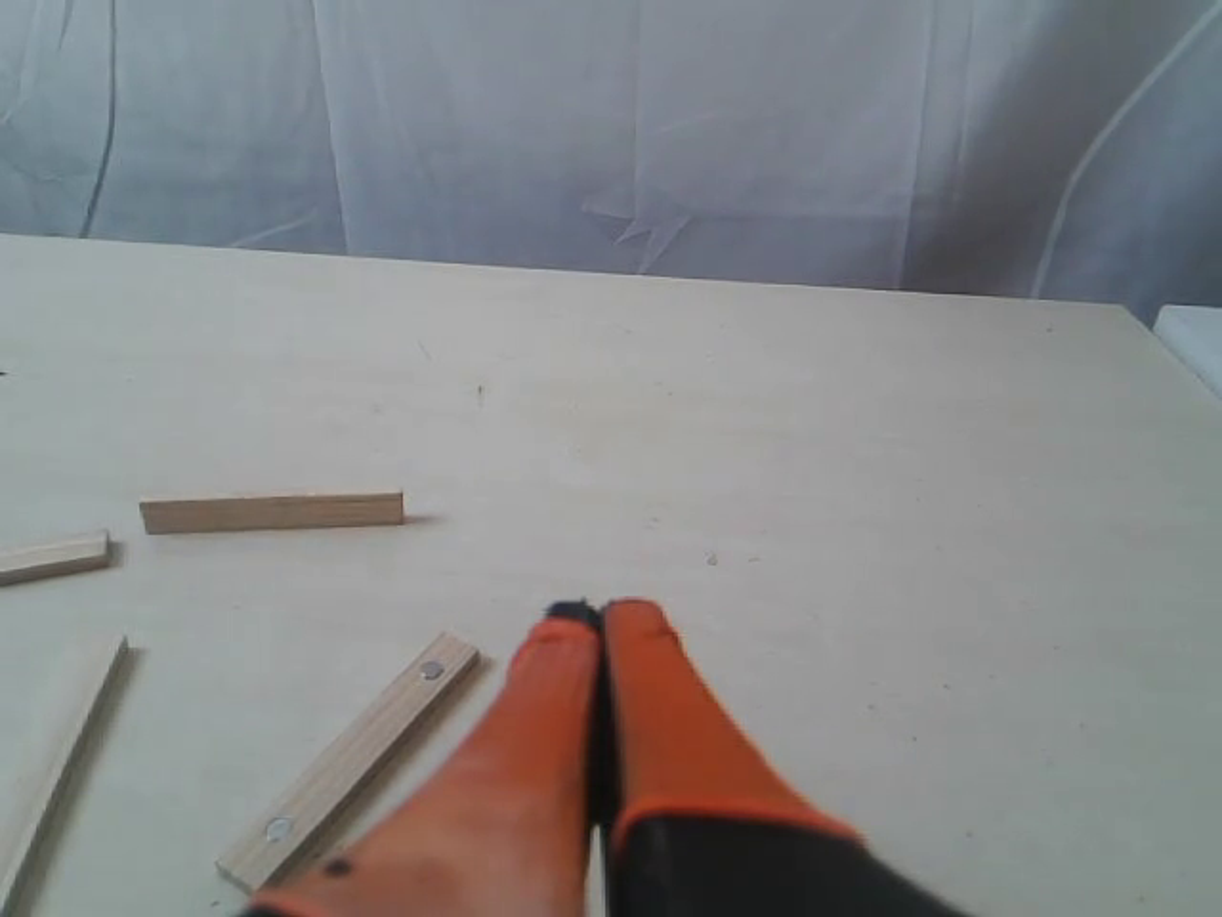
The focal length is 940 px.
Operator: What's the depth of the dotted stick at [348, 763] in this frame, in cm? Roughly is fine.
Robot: The dotted stick at [348, 763] sits about 32 centimeters away.
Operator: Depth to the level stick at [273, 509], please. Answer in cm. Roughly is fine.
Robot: Roughly 42 centimeters.
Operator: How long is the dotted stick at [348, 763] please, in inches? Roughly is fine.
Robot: I make the dotted stick at [348, 763] about 4 inches.
